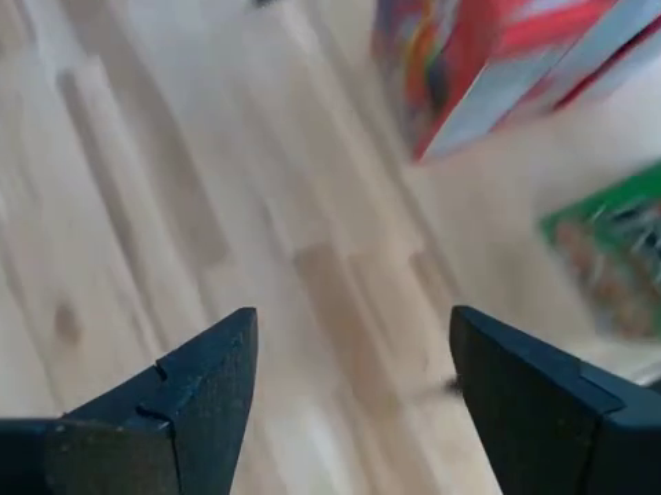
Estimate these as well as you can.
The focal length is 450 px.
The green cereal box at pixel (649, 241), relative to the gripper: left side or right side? right
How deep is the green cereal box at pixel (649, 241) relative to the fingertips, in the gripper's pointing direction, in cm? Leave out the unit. 7.0
